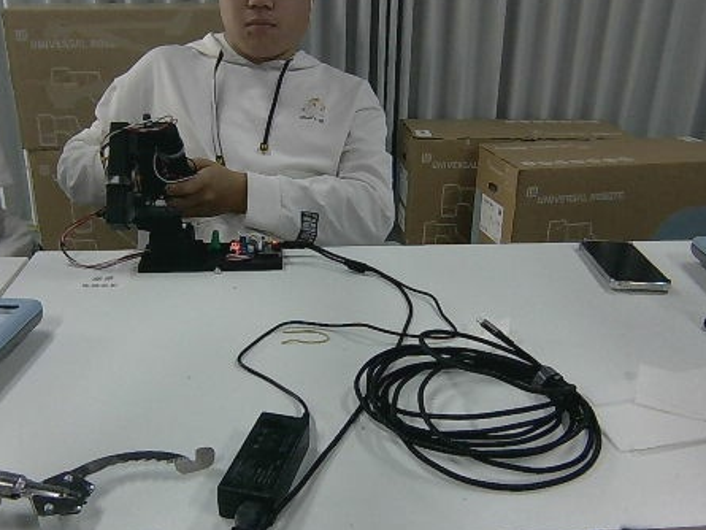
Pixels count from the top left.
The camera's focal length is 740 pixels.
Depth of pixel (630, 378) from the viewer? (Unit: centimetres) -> Around 76.7 cm.
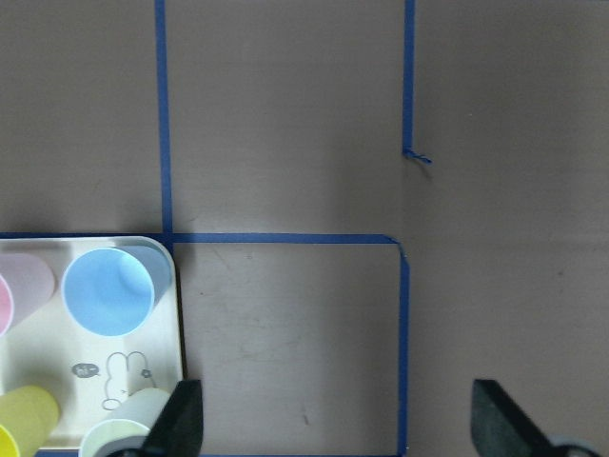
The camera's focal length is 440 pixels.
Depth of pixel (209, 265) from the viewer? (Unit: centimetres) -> Around 45.3 cm.
